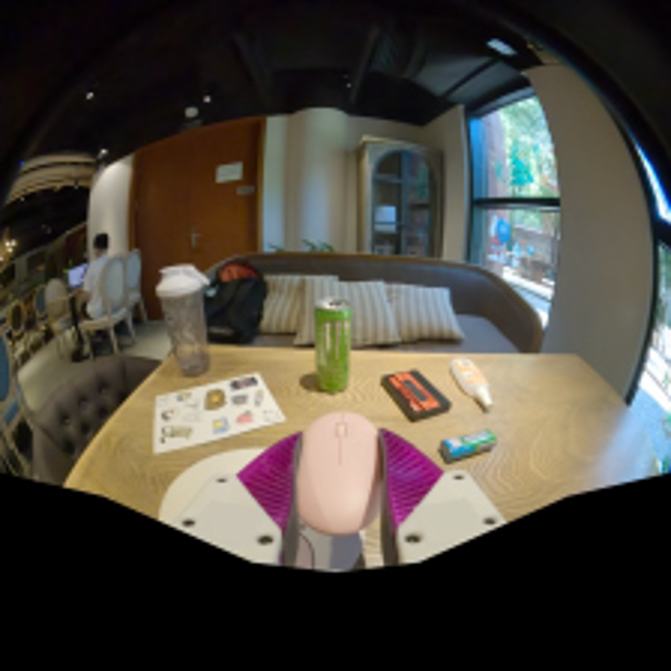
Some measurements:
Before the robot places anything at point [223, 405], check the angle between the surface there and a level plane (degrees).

1

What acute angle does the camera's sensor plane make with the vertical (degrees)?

24

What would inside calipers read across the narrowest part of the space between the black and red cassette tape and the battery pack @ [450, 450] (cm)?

6.6

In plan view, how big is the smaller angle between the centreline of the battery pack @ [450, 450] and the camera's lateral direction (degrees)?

6

